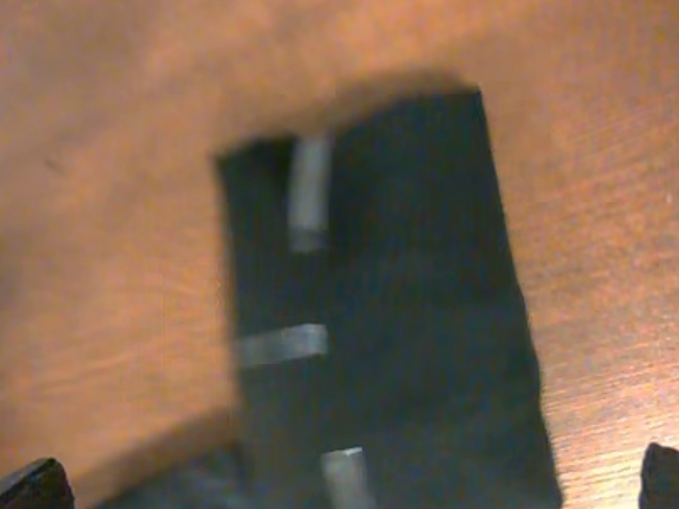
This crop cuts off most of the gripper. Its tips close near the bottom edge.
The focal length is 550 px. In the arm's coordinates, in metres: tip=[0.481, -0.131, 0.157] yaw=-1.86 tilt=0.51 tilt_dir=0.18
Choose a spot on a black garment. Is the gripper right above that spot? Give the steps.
Black garment: at (420, 391)
Going straight down, the gripper lands at: (406, 388)
Offset right in the image ≈ 0.005 m
Offset up in the image ≈ -0.002 m
Image right, in the arm's axes = (cos(yaw), sin(yaw)) = (cos(-1.86), sin(-1.86)) = (-0.285, -0.958)
Image up, in the arm's axes = (-sin(yaw), cos(yaw)) = (0.958, -0.285)
Move = offset right × image right + offset up × image up = 0.005 × (-0.285, -0.958) + (-0.002) × (0.958, -0.285) = (-0.003, -0.004) m
Goal = tip + move = (0.481, -0.131) + (-0.003, -0.004) = (0.478, -0.135) m
Length of the move = √((-0.003)² + (-0.004)²) = 0.005 m
Lined up (within 0.02 m)? 0.005 < 0.02, so yes
